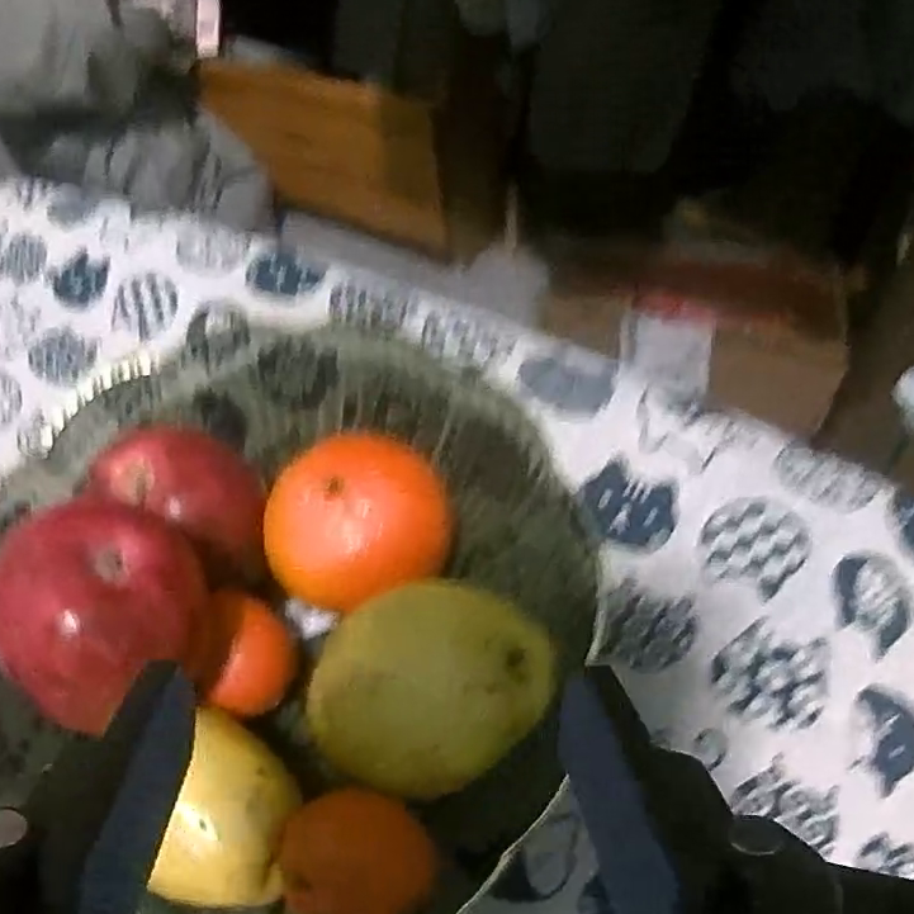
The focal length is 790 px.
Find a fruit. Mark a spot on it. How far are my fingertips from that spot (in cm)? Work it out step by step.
Where the fingertips would meet: pixel (379, 701), depth ≈ 12.9 cm
Fruit: pixel (431, 681), depth ≈ 21.0 cm
Ahead = object depth - fingertip depth = 21.0 - 12.9 = 8.1 cm
Right of the fingertips ≈ 1.5 cm
Down from the fingertips ≈ 1.7 cm
Total distance = sqrt(ahead^2 + right^2 + down^2) = sqrt(8.1^2 + 1.5^2 + 1.7^2) = 8.4 cm
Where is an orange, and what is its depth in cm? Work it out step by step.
Position in the image: (360, 520)
Edges: (266, 552), (442, 482)
Apparent span = sqrt((442 - 266)^2 + (552 - 482)^2) = 189 px
Actual span ≈ 6.5 cm
Distance from the camera = focal length * actual span / apparent span = 790 * 6.5 / 189 = 27.2 cm
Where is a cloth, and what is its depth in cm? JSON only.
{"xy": [875, 675], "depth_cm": 22.9}
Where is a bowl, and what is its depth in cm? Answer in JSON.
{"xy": [269, 394], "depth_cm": 34.6}
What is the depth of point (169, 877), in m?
0.21
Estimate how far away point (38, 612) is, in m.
0.20
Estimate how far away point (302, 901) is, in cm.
19.5
